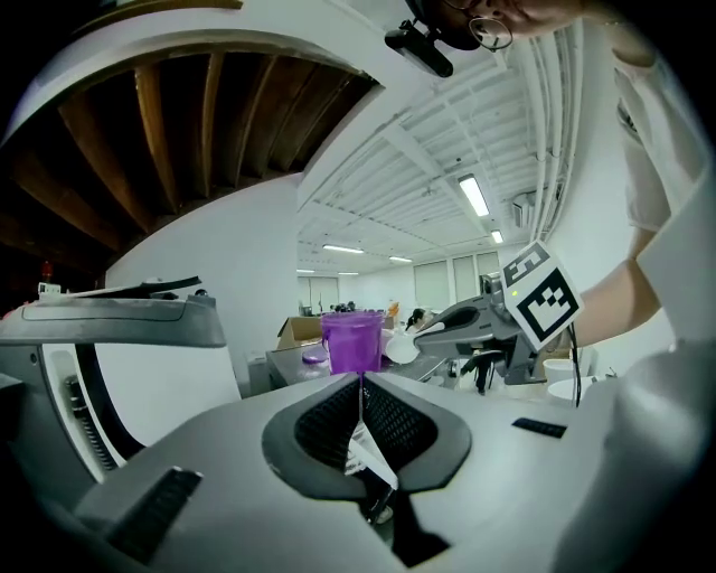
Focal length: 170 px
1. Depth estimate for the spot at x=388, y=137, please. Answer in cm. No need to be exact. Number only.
117
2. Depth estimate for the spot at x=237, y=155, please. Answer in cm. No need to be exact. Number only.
86
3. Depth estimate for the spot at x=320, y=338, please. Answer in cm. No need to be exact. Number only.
133
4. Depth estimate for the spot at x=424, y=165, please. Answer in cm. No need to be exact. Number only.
152
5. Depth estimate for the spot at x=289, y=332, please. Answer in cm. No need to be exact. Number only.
107
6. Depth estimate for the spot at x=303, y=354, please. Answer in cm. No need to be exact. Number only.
60
